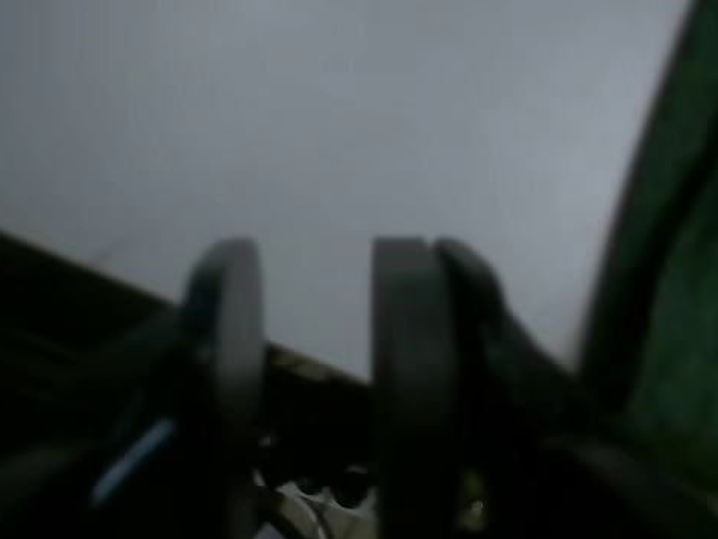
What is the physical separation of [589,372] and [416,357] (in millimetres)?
92

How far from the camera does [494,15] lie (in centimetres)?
17.9

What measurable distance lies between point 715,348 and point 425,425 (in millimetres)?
107

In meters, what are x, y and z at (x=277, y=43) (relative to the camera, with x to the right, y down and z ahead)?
(-0.017, -0.047, 0.177)

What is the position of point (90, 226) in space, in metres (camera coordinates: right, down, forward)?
(-0.056, -0.009, 0.171)

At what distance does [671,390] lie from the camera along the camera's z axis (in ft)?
0.559

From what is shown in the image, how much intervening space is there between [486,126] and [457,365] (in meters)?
0.096

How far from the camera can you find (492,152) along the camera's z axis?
0.176 m

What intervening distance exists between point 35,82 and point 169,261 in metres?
0.047

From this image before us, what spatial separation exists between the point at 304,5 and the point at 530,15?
48 mm

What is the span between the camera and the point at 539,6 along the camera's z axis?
0.180 m

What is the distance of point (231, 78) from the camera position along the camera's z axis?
0.176 metres

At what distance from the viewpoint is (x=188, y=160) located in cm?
17.3

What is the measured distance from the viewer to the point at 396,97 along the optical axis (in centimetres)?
17.6

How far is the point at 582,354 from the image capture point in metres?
0.172

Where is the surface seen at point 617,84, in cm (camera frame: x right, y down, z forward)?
(5.4, -3.8, 17.8)

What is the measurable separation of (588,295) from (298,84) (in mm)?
75

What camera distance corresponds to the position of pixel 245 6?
178 millimetres
